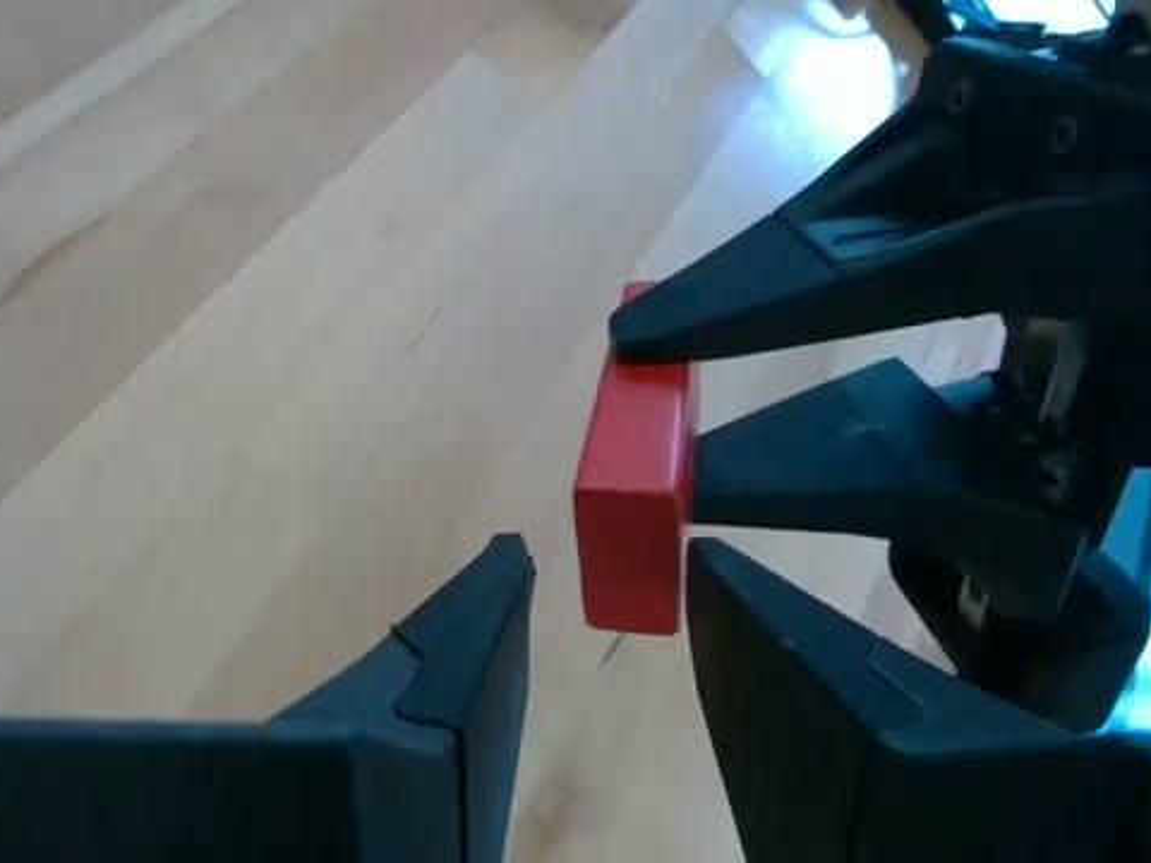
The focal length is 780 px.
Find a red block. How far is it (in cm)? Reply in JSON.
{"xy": [634, 495], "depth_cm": 11.0}
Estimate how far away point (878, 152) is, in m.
0.147
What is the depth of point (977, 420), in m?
0.167
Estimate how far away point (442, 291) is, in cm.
37.0
